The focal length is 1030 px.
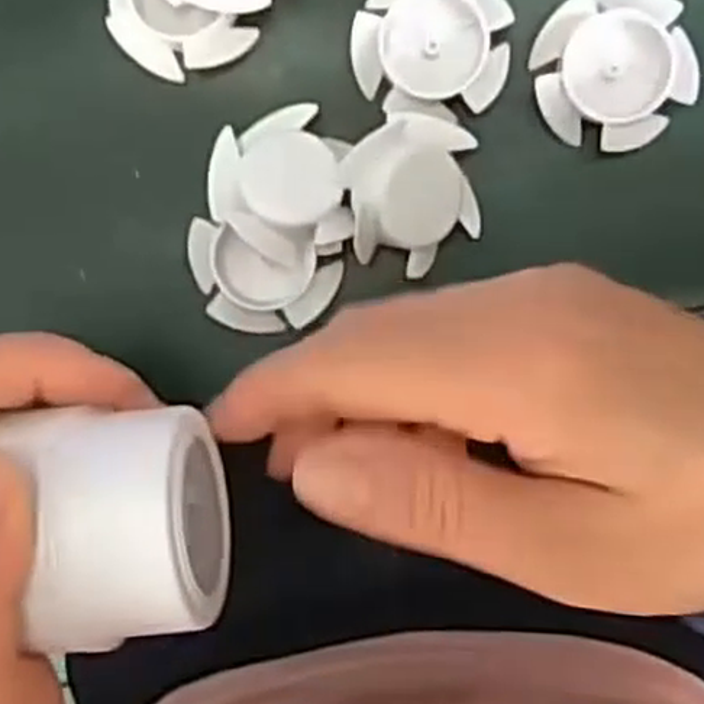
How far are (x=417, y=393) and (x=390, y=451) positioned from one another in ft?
0.044

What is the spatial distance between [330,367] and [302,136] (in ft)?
0.255

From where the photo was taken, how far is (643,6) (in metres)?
0.263

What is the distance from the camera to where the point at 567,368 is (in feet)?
0.653

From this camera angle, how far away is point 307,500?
21.6 centimetres

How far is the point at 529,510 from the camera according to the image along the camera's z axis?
202 mm

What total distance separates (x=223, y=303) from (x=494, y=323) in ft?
0.308

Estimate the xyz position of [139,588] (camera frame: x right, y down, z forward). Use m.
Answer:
(-0.044, 0.049, 0.212)

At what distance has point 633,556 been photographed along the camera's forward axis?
20.0 cm

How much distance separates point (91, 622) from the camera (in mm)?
214

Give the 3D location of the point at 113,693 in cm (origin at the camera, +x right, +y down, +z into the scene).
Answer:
(-11.5, 16.5, 50.0)

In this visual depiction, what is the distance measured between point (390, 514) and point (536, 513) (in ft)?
0.094

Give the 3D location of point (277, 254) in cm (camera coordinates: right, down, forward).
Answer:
(-2.0, -2.6, 27.2)

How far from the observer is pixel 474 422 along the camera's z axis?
0.208 m

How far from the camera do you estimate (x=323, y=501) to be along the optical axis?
8.43 inches

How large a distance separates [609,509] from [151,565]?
0.299ft

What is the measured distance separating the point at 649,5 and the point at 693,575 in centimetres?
14.4

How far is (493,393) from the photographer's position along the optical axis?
0.673ft

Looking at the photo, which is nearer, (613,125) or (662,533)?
(662,533)

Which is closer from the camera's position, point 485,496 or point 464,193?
point 485,496

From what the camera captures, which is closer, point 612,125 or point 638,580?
point 638,580
